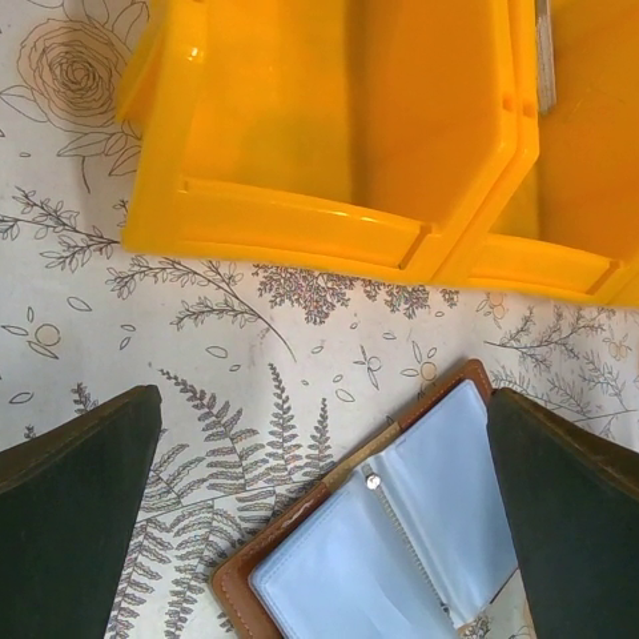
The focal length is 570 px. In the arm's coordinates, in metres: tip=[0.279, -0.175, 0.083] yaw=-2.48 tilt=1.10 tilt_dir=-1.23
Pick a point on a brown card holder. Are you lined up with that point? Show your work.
Brown card holder: at (233, 571)
Where the gripper would land if lowered straight down: (217, 399)
Offset right in the picture ≈ 0.005 m
Offset up in the picture ≈ -0.061 m
Picture right, in the arm's axes = (cos(yaw), sin(yaw)) = (cos(-2.48), sin(-2.48)) = (-0.789, -0.614)
Picture up, in the arm's axes = (-sin(yaw), cos(yaw)) = (0.614, -0.789)
Move = offset right × picture right + offset up × picture up = 0.005 × (-0.789, -0.614) + (-0.061) × (0.614, -0.789) = (-0.041, 0.045) m
New position = tip + move = (0.279, -0.175) + (-0.041, 0.045) = (0.238, -0.130) m
Length of the move = √((-0.041)² + 0.045²) = 0.061 m
Lined up (within 0.02 m)? 0.061 ≥ 0.02, so no
